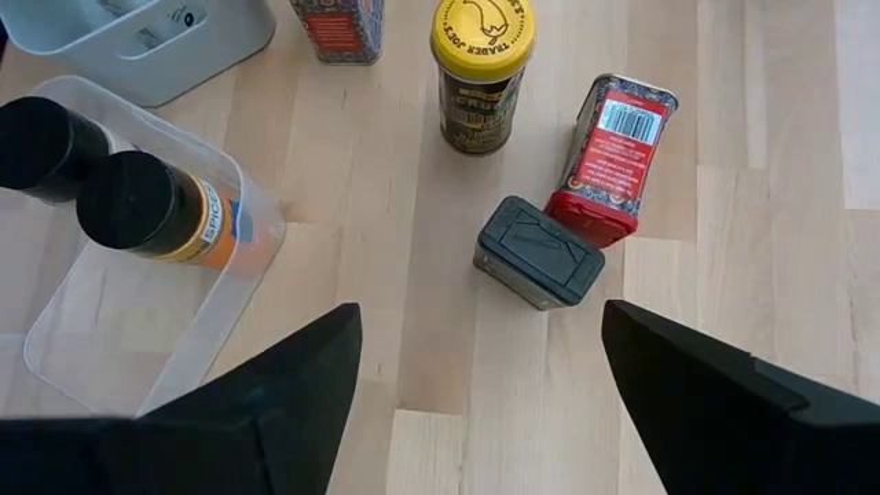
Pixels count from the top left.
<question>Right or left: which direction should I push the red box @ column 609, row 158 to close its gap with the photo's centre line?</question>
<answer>left</answer>
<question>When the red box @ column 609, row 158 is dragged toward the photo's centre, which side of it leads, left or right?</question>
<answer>left</answer>
